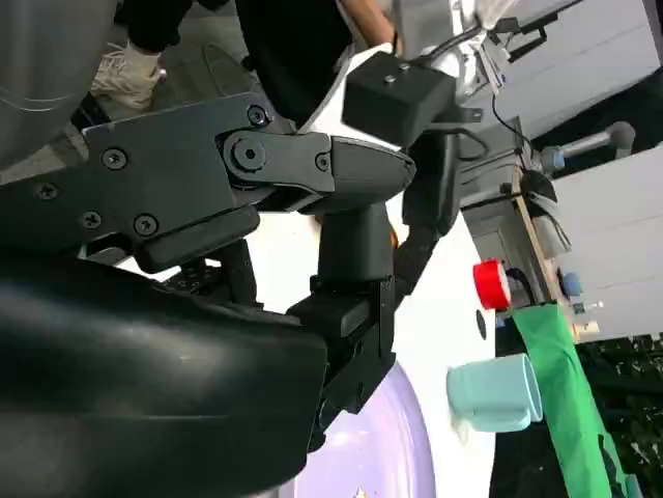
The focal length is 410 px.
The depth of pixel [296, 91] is 82.1 centimeters.
